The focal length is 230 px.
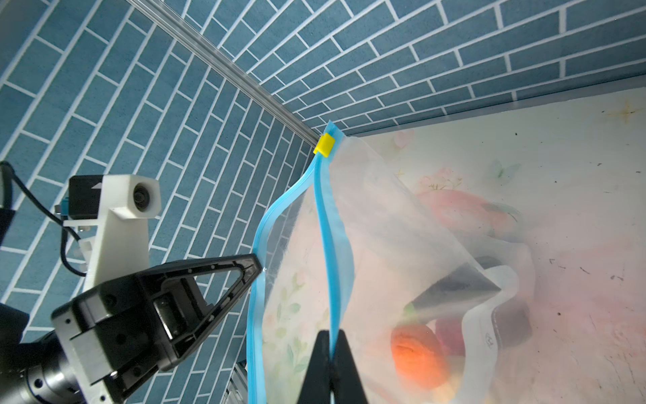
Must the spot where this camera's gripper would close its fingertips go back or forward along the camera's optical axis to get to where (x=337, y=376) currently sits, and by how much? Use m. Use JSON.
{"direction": "back", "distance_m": 0.025}

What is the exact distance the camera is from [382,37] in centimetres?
40.2

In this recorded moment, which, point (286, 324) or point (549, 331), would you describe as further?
point (286, 324)

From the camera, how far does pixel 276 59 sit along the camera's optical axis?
0.538m

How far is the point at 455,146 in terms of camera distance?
1.504 ft

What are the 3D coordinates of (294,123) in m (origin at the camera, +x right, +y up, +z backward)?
(-0.114, 0.274, -0.752)

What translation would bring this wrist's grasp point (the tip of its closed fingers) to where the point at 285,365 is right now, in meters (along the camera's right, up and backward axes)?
(-0.106, -0.305, -0.470)

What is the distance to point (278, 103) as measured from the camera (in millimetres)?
702

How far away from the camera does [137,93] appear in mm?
498

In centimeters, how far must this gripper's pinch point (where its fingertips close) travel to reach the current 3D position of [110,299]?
12.5

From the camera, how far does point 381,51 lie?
427 mm

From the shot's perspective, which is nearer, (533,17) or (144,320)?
(144,320)

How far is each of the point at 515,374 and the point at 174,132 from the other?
766 mm

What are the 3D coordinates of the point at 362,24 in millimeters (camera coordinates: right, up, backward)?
(58, 303, -392)

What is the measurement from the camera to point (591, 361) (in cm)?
25.8

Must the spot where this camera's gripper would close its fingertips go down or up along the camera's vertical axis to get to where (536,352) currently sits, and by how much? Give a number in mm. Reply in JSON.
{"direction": "down", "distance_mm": 117}

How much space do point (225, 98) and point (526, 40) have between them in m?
0.642

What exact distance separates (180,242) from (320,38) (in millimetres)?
547

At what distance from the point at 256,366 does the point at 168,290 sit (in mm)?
85

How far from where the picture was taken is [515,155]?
38.2cm

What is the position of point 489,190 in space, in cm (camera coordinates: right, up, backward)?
(27.5, 3.4, -39.0)

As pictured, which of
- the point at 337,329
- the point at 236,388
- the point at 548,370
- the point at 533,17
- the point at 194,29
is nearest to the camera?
the point at 337,329

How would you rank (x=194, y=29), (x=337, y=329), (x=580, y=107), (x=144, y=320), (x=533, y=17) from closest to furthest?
(x=337, y=329)
(x=144, y=320)
(x=533, y=17)
(x=580, y=107)
(x=194, y=29)

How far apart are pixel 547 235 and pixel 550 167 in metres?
0.100

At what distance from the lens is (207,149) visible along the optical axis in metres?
0.599

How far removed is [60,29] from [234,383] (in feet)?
2.808

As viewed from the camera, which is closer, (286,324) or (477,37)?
(477,37)
